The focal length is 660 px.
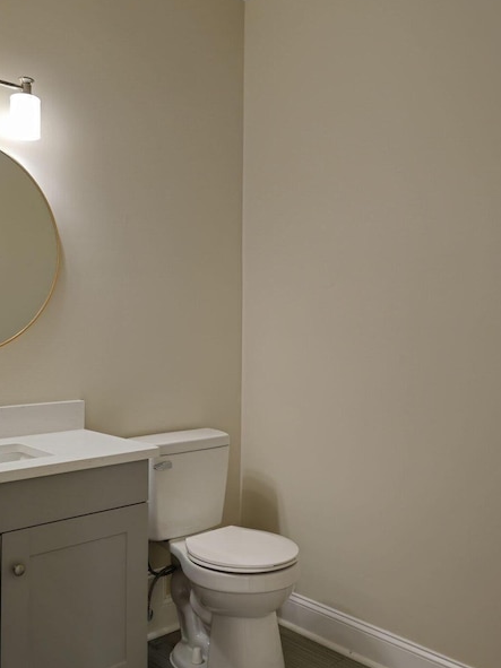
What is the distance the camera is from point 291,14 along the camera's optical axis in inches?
111

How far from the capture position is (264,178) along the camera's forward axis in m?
2.95

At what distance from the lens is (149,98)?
265cm

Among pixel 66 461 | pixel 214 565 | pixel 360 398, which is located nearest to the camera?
pixel 66 461

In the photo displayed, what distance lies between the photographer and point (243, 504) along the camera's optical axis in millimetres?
3061

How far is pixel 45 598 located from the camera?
185cm

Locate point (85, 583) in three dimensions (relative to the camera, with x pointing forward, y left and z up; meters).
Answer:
(1.93, 0.49, -0.73)

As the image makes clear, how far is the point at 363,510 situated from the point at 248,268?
3.85 ft

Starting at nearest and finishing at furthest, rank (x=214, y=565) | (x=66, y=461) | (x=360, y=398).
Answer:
(x=66, y=461) → (x=214, y=565) → (x=360, y=398)

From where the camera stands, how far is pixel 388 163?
8.11ft

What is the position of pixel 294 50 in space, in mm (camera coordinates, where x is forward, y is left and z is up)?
(2810, -187, 1207)

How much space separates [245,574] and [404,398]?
841 mm

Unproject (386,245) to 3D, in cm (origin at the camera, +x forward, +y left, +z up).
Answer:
(248, -51, 33)

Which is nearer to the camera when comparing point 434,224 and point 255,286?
point 434,224

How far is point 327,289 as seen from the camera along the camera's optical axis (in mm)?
2692

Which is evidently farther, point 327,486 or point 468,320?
point 327,486

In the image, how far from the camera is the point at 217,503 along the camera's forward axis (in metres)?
2.66

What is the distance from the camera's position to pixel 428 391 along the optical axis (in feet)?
7.74

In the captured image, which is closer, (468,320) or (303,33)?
(468,320)

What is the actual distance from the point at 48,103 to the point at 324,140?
109 centimetres

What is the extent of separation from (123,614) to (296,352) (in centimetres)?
126

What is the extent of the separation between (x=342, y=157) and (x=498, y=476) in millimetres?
1326

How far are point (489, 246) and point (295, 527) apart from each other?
1.42 m
